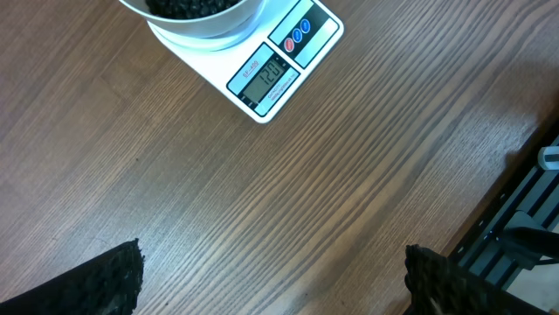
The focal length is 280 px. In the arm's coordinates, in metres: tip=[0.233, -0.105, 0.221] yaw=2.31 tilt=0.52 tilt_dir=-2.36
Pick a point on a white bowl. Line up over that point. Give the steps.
White bowl: pixel (208, 26)
Where the gripper would land: (284, 200)
Offset right in the image ≈ -0.069 m
Offset up in the image ≈ 0.160 m
Image right, in the arm's axes = (cos(yaw), sin(yaw)) = (cos(2.31), sin(2.31)) = (-0.674, 0.739)
Image up, in the arm's axes = (-sin(yaw), cos(yaw)) = (-0.739, -0.674)
Move = offset right · image right + offset up · image up = -0.069 · (-0.674, 0.739) + 0.160 · (-0.739, -0.674) = (-0.072, -0.159) m
New position = tip + move = (0.233, -0.105) + (-0.072, -0.159) = (0.161, -0.264) m
Distance to move = √((-0.072)² + (-0.159)²) = 0.175 m
Lined up before the move (within 0.02 m)? 0.175 ≥ 0.02, so no
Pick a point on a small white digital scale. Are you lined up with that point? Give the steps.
Small white digital scale: pixel (257, 61)
Where the gripper would land: (284, 200)
Offset right in the image ≈ -0.032 m
Offset up in the image ≈ 0.155 m
Image right, in the arm's axes = (cos(yaw), sin(yaw)) = (cos(2.31), sin(2.31)) = (-0.674, 0.739)
Image up, in the arm's axes = (-sin(yaw), cos(yaw)) = (-0.739, -0.674)
Move = offset right · image right + offset up · image up = -0.032 · (-0.674, 0.739) + 0.155 · (-0.739, -0.674) = (-0.093, -0.128) m
New position = tip + move = (0.233, -0.105) + (-0.093, -0.128) = (0.140, -0.233) m
Distance to move = √((-0.093)² + (-0.128)²) = 0.158 m
Lined up (within 0.02 m)? 0.158 ≥ 0.02, so no
